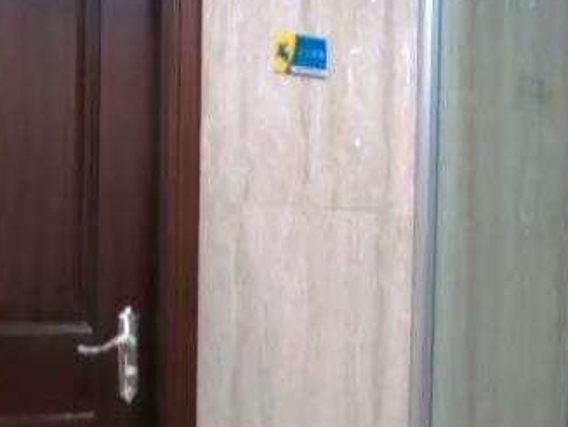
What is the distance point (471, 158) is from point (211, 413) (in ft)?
2.30

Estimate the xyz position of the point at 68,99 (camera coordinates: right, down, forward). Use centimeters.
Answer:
(-43.8, -17.3, 113.0)

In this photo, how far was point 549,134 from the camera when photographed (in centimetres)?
103.0

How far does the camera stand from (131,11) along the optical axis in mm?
1189

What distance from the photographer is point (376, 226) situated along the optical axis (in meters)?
1.27

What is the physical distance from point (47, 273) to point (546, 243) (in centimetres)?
92.8

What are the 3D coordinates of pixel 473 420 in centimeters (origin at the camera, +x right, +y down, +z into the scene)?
(37.5, 31.1, 112.9)

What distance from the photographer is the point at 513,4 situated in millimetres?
1160

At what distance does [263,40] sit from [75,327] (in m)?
0.58

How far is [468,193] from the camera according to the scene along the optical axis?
1.28 m

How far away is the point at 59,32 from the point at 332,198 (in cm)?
61.9

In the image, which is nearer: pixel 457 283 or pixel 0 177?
pixel 0 177

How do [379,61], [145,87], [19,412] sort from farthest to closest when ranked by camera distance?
[379,61] > [145,87] > [19,412]

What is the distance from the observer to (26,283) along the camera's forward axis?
3.509ft

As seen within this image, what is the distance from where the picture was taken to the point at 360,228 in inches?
49.38

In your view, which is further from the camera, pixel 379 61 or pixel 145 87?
pixel 379 61

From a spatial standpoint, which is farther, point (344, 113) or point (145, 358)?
point (344, 113)

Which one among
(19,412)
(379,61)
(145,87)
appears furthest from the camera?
(379,61)

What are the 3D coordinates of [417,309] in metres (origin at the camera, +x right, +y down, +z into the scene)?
(0.297, 0.164, 1.279)

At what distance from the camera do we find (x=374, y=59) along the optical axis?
1297mm

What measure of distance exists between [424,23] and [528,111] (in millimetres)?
328

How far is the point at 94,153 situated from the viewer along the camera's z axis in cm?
114.1

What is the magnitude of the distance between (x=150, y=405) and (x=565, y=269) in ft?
2.58
